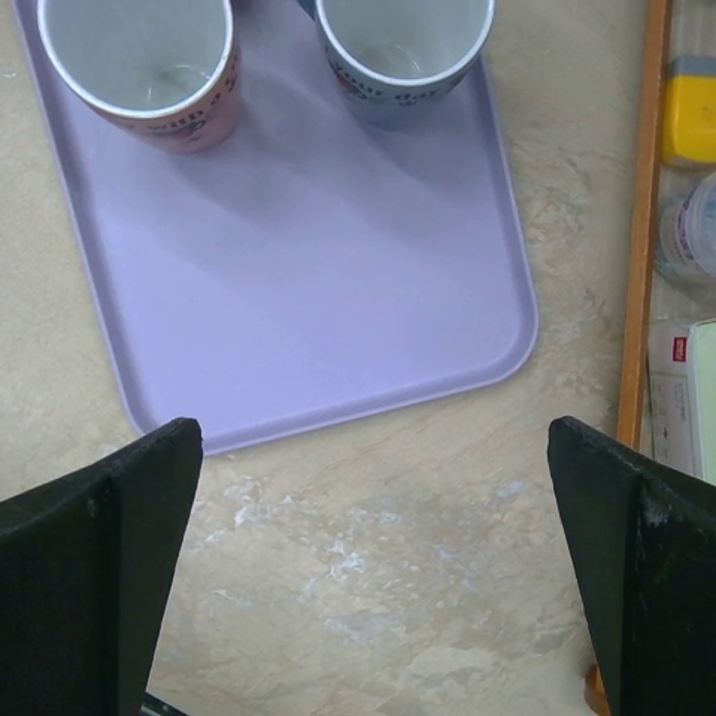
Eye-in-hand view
Q1. How close are the fingertips to the grey-blue cup, distance-wise?
A1. 23.7 cm

Q2. How far should the end effector advance along its axis to be level with the lavender tray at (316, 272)?
A2. 15.2 cm

Q3. which way to nudge the arm for the lavender tray, left or right
A3. left

